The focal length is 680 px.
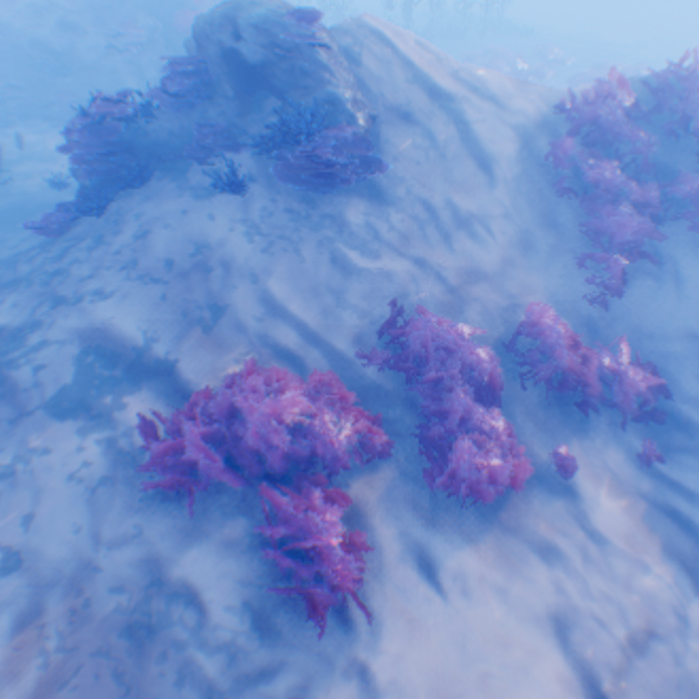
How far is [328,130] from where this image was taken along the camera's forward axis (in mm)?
10073

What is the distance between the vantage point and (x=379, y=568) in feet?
25.0

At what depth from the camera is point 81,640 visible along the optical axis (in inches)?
280

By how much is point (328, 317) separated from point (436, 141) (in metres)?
3.90

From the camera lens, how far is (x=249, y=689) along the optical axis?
269 inches

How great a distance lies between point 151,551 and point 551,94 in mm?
10342

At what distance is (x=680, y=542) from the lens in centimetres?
882

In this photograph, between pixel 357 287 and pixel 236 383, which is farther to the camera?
pixel 357 287

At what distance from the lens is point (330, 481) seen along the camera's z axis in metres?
7.71

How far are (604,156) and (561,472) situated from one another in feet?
21.0

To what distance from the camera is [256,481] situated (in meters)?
7.98

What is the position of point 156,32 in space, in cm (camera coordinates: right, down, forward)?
(-614, -1029, 2184)

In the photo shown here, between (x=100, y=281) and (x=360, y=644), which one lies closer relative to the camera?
(x=360, y=644)

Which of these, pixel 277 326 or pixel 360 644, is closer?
pixel 360 644

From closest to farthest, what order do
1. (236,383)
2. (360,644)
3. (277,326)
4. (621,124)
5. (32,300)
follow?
(360,644), (236,383), (277,326), (32,300), (621,124)

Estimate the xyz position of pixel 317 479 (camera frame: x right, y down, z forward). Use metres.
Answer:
(-0.30, 1.39, 7.79)

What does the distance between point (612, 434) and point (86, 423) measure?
6989 mm

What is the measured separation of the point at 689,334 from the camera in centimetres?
1060

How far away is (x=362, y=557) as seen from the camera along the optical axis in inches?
298

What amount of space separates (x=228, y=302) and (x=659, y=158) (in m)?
8.47

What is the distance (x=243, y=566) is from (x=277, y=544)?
0.39 meters

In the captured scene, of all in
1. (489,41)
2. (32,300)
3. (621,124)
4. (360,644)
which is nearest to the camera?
(360,644)

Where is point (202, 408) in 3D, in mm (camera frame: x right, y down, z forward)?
(-1701, 658, 8520)
